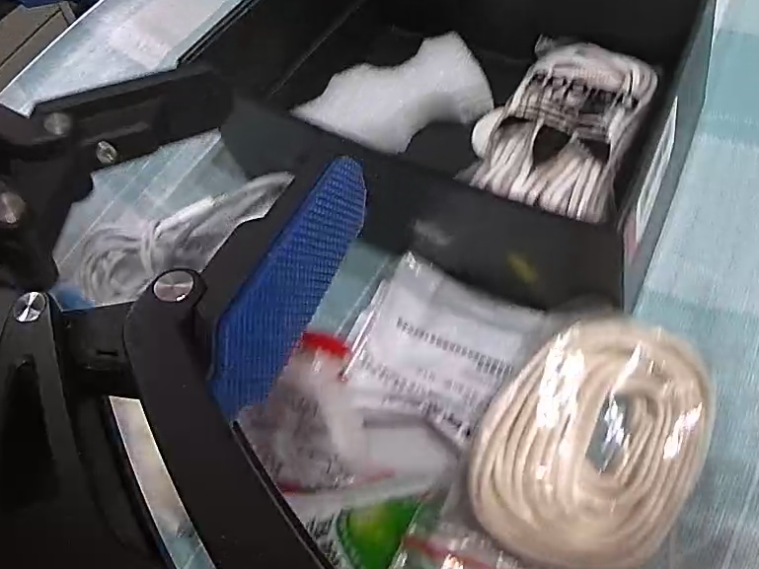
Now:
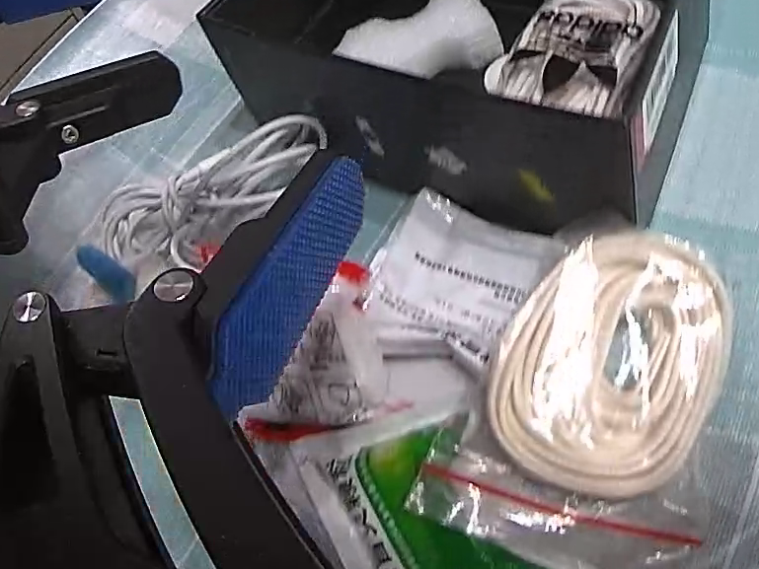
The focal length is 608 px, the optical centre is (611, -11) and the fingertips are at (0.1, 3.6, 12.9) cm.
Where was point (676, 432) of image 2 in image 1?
[655, 515]
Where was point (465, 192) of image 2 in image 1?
[450, 261]
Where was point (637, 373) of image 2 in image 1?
[618, 457]
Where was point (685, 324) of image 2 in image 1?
[668, 413]
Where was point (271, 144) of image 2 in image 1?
[256, 201]
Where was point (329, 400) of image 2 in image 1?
[310, 468]
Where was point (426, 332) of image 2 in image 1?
[408, 404]
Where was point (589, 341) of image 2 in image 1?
[572, 426]
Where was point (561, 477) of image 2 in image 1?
[540, 553]
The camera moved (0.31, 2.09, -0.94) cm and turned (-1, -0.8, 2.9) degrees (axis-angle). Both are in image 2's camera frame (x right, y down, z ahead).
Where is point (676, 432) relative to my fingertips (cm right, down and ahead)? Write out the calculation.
Match in image 1: (655, 515)
Lens distortion: too large to triangulate
Depth by eye ≈ 12.6 cm
Right of the camera ≈ 1.7 cm
Down from the camera ≈ 11.5 cm
Offset = (right, down, depth) - fingertips = (1.7, 11.5, 12.6) - (0.1, 3.6, 12.9) = (1.6, 7.9, -0.3) cm
Between the fingers? no
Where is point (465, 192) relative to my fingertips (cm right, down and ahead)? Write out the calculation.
Match in image 1: (450, 261)
Lens distortion: too large to triangulate
Depth by eye ≈ 19.2 cm
Right of the camera ≈ -4.9 cm
Down from the camera ≈ 6.8 cm
Offset = (right, down, depth) - fingertips = (-4.9, 6.8, 19.2) - (0.1, 3.6, 12.9) = (-5.0, 3.2, 6.3) cm
Between the fingers? no
